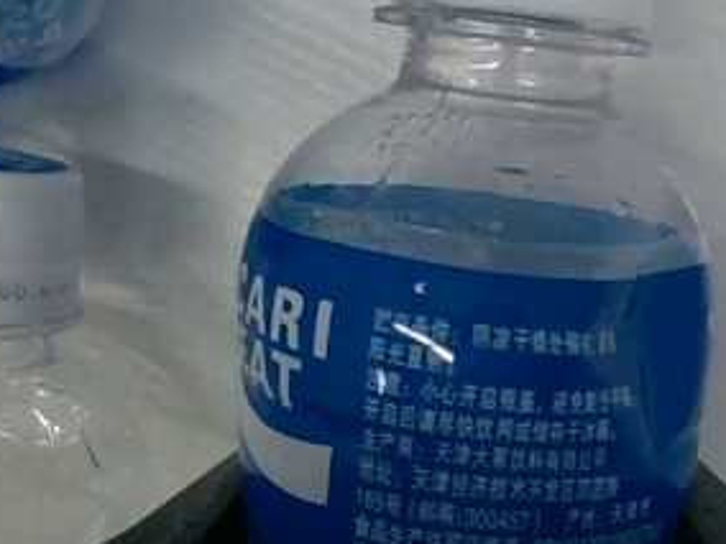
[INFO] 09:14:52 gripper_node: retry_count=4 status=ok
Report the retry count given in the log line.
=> The retry count is 4.
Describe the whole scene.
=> A clear plastic bottle with a label printed in white Chinese characters and partial Latin lettering fills much of the view. To its left is a clear bottle with a white ribbed cap, and part of a rounded blue and clear object shows in the top left corner. The background is pale and greyish, and dark shapes that are probably gripper fingers show at the bottom on either side of the large bottle.
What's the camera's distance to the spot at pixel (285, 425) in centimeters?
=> 10.7
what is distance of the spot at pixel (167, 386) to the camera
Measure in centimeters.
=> 18.7
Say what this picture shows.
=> A close-up of a clear plastic bottle with a blue label, with a white-capped bottle and part of another object beside it on a pale surface.
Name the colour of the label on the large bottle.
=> Blue
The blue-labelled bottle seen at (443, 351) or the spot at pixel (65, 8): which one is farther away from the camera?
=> spot at pixel (65, 8)
